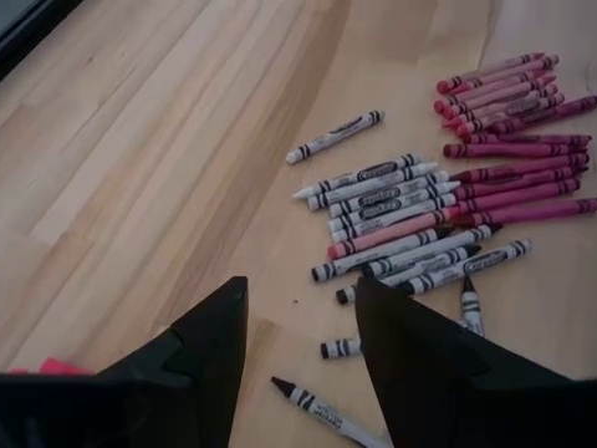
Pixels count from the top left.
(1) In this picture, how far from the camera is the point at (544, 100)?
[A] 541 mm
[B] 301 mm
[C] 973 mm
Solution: B
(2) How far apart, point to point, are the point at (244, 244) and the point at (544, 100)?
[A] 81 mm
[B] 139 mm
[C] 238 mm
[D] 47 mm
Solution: C
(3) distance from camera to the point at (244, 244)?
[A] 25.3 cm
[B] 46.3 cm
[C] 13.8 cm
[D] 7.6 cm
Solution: A
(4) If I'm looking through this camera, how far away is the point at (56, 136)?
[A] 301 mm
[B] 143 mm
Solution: A
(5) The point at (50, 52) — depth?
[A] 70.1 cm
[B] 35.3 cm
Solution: B
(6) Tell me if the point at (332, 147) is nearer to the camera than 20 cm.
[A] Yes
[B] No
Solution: B
